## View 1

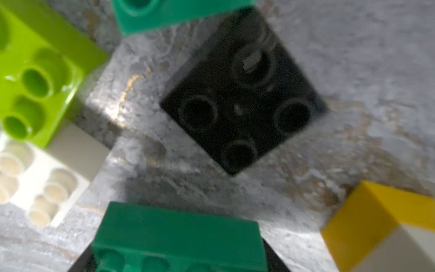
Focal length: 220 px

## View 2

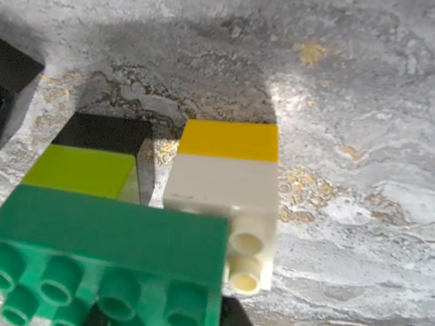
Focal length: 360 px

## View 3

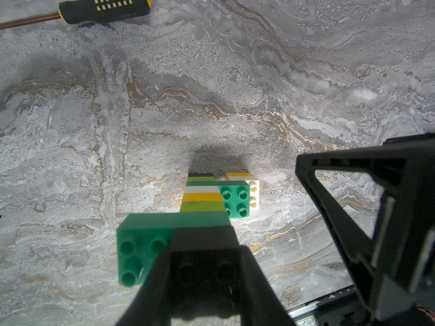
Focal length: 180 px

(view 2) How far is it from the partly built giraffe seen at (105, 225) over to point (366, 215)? 99 mm
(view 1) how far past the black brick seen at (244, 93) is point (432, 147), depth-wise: 36 mm
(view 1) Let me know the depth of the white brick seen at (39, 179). 68 mm
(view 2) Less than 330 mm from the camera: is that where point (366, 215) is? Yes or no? yes
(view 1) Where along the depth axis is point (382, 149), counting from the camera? 92 mm
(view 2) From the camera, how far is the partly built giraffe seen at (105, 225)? 86 mm
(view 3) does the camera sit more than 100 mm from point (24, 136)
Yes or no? yes
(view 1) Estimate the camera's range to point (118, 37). 65 mm
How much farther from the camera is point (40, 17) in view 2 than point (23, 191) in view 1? 31 mm
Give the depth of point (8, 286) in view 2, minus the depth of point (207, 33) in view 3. -112 mm
